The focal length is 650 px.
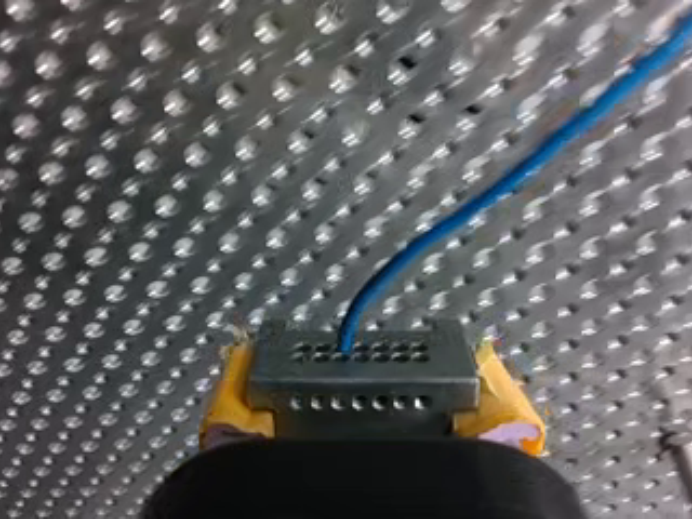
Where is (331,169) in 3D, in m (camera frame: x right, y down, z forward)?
(-0.005, -0.033, 0.239)

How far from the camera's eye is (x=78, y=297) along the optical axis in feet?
0.946

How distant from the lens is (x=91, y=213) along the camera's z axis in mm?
261

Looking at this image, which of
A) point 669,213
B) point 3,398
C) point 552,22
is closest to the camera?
point 552,22

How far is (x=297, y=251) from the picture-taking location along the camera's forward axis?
0.860 ft

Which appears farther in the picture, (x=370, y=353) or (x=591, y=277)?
(x=591, y=277)

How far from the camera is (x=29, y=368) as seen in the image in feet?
1.052

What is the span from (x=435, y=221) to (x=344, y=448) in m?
0.173

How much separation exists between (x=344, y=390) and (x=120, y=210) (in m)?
0.177

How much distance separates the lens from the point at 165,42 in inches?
8.57

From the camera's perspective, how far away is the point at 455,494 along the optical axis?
75 millimetres

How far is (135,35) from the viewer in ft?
0.714

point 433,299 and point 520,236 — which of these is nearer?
point 520,236

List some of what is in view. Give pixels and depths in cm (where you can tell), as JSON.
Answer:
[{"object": "blue cable", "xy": [524, 167]}, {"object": "perforated table", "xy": [50, 217], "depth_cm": 26.5}]

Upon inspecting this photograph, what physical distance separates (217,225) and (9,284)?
10.4 centimetres

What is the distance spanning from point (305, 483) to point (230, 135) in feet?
0.582

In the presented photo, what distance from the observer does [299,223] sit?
25.4cm

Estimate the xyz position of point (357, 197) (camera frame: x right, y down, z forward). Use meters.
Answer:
(0.004, -0.023, 0.244)
